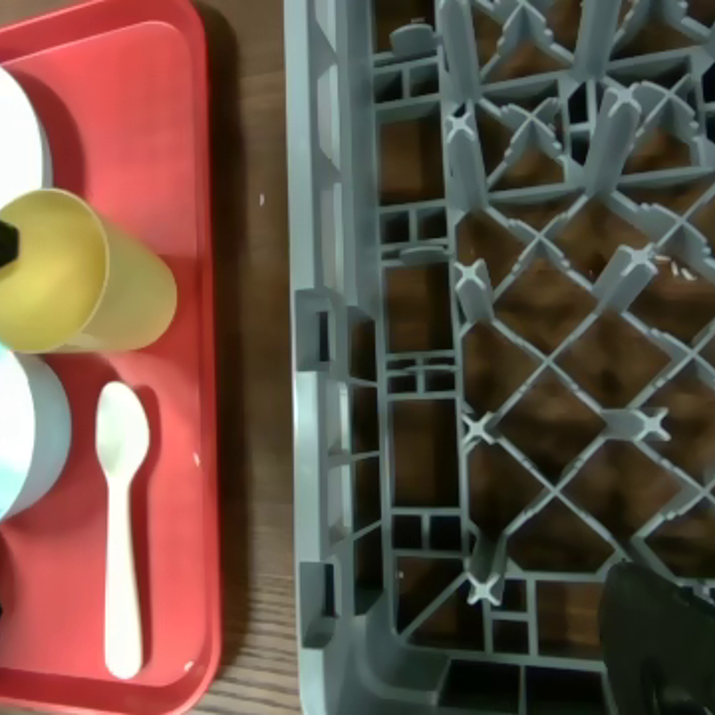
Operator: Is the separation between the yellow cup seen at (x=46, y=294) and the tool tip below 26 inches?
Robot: Yes.
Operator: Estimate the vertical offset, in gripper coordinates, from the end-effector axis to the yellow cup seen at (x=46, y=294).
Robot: Down: 1.4 inches.
